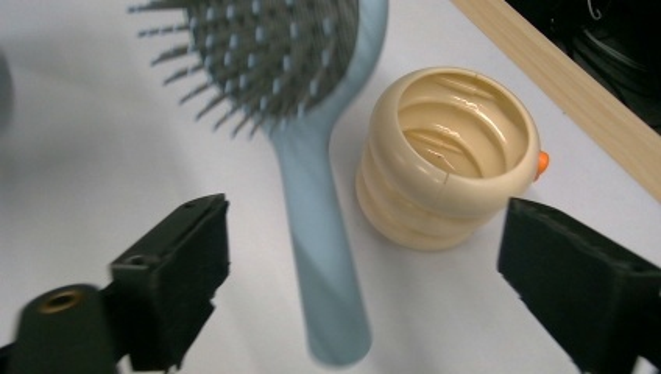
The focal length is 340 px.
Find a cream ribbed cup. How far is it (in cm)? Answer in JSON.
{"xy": [451, 159], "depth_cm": 24.8}
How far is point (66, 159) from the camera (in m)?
0.28
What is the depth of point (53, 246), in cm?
24.8
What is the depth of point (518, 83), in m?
0.35
